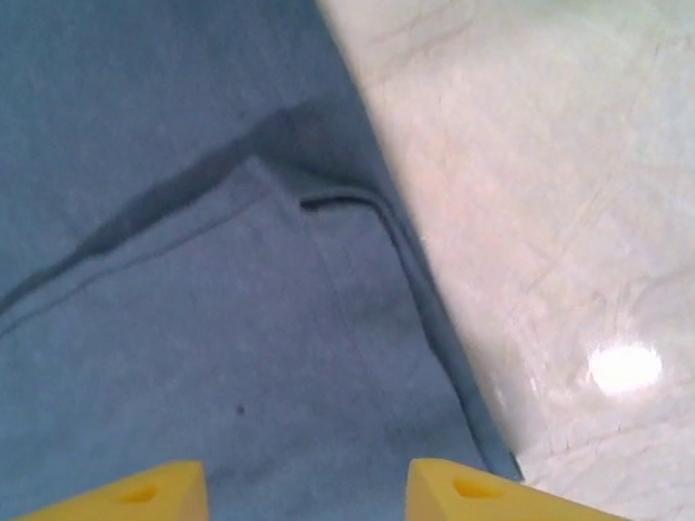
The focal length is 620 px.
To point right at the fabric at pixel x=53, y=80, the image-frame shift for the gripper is up.
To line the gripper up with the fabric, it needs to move 6.4cm to the left.
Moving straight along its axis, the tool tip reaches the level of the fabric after 9.3cm.
